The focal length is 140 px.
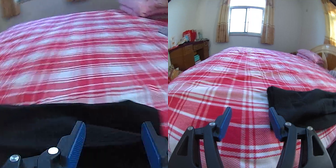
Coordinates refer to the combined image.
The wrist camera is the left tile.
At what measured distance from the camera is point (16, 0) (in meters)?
2.000

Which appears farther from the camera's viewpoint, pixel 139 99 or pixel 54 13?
pixel 54 13

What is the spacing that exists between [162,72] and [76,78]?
26.9 cm

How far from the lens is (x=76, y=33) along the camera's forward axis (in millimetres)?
787

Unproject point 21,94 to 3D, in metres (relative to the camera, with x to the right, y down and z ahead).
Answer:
(-0.201, 0.031, 0.406)

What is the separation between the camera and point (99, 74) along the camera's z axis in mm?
420

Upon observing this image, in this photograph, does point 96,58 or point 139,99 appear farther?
point 96,58

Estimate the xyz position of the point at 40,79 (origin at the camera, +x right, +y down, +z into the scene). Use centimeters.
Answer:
(-15.3, -1.8, 45.9)

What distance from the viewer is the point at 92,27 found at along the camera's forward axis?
33.76 inches

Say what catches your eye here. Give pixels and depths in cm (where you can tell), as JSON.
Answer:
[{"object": "pants", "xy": [26, 124]}, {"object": "folded pink blanket", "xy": [146, 5], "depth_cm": 93.0}]

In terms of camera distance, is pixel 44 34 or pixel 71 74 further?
pixel 44 34

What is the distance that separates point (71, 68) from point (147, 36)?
459mm

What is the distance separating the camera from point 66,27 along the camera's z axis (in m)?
0.943

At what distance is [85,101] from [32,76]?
0.262 metres

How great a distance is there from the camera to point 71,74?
0.452m

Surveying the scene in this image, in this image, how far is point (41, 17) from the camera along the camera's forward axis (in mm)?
2177

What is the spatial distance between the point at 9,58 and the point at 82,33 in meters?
0.439

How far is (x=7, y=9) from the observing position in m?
2.036
